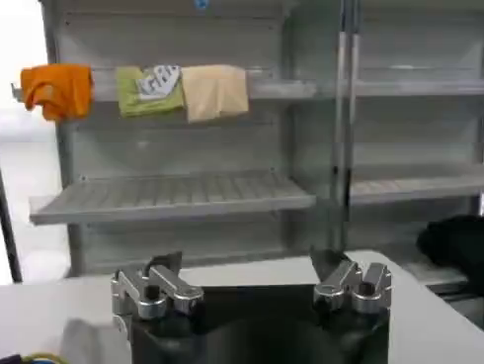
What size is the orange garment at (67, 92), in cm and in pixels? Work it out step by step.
True size: about 18.5 cm
Opposite edges: (23, 92), (91, 92)
Size in pixels = 91 - 23 = 68 px
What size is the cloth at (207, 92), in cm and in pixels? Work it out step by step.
True size: about 18.5 cm
Opposite edges: (185, 95), (245, 88)
Size in pixels = sqrt((245 - 185)^2 + (95 - 88)^2) = 60 px
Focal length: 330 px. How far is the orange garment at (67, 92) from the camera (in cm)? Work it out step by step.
Distance = focal length * true size / size in pixels = 330 * 18.5 / 68 = 89.8 cm
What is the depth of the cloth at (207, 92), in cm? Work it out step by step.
Distance = focal length * true size / size in pixels = 330 * 18.5 / 60 = 101.8 cm
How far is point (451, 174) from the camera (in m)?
1.374
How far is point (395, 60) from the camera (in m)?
1.456
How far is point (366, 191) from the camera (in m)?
1.181
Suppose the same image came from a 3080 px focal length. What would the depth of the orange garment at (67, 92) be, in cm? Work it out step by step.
Distance = focal length * true size / size in pixels = 3080 * 18.5 / 68 = 837.9 cm
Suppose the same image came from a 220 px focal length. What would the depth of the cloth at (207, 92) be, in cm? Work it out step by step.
Distance = focal length * true size / size in pixels = 220 * 18.5 / 60 = 67.8 cm
